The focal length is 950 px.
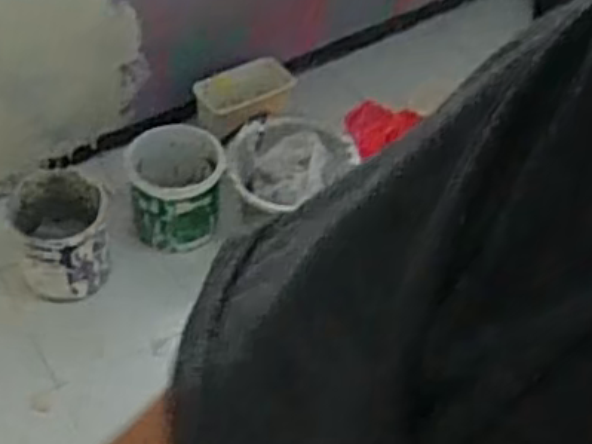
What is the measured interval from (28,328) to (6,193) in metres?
0.34

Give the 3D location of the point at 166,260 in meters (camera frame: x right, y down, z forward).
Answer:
(-0.268, 0.079, 1.962)

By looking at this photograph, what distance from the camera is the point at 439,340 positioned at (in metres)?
0.41

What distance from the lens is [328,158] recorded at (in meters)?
2.06

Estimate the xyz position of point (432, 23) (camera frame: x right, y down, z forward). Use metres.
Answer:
(0.346, -0.518, 2.634)

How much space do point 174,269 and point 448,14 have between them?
113.0cm

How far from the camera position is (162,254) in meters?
1.96

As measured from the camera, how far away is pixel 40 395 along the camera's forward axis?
1.73 metres

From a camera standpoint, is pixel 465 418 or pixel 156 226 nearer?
pixel 465 418

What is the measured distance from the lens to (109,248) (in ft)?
6.19

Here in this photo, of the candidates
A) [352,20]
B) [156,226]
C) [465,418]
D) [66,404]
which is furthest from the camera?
[352,20]

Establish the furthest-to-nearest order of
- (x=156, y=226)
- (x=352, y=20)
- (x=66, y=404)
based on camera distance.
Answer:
1. (x=352, y=20)
2. (x=156, y=226)
3. (x=66, y=404)

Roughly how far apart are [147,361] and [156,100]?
87.5 cm

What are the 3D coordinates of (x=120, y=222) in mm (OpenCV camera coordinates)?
(-349, -2, 1873)

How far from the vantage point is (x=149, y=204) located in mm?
1876

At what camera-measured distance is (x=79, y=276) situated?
73.77 inches

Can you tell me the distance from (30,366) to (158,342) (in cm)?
26.4

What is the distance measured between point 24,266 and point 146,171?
34.3 centimetres

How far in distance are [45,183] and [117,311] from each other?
1.038ft

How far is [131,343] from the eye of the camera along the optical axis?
1.91m

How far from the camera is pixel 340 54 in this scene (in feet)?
7.87

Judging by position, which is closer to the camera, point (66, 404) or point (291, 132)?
point (66, 404)

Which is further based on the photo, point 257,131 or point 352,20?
point 352,20
